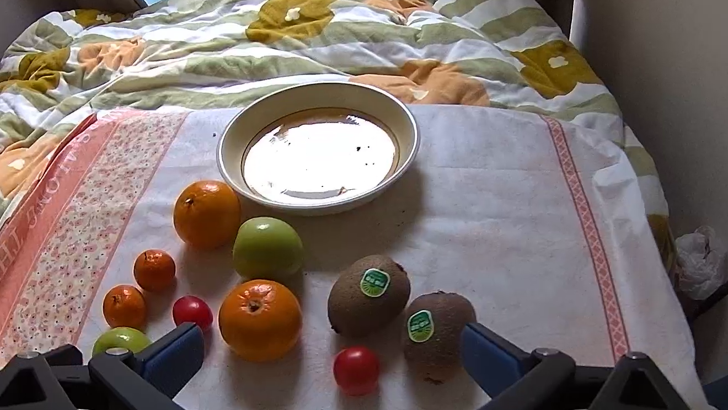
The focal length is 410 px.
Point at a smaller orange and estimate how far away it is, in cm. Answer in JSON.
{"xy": [123, 302], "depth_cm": 29.6}
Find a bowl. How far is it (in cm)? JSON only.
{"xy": [316, 148], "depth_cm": 42.0}
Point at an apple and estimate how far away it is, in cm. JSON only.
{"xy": [267, 250], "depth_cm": 30.0}
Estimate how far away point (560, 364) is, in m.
0.079
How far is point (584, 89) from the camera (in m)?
0.690
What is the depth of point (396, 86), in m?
0.786
